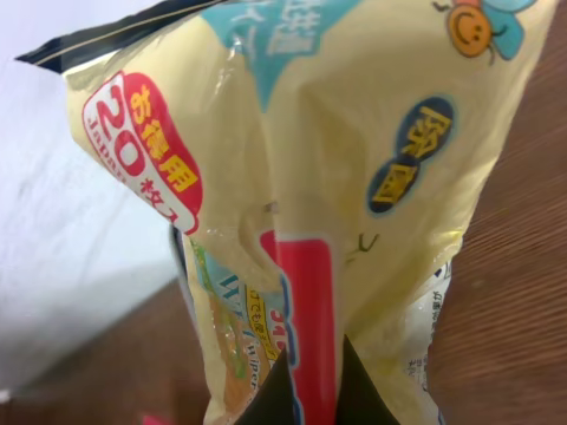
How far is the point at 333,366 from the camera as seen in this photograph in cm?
6.4

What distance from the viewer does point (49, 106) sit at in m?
0.189

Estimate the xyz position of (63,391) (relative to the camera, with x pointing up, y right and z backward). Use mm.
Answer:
(-244, -298, -547)

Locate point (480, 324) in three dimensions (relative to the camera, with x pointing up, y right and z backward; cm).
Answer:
(-5.1, 9.0, -16.7)

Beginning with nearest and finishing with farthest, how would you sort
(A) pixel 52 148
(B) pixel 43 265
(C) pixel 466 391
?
(C) pixel 466 391, (A) pixel 52 148, (B) pixel 43 265

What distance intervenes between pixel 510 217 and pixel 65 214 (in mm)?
270

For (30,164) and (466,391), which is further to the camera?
(30,164)

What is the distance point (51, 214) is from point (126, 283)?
0.465 ft

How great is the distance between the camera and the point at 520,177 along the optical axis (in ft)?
0.548

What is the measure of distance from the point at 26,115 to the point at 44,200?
7.6cm

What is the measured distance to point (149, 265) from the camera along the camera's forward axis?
14.24 inches

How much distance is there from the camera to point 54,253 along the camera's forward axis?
313 millimetres

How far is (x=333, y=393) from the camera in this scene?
64 millimetres

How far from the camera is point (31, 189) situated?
24.0 centimetres

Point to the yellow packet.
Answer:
(332, 177)

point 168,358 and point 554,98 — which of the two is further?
point 168,358

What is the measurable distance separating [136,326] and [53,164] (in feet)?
0.834

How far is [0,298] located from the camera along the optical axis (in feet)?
1.214
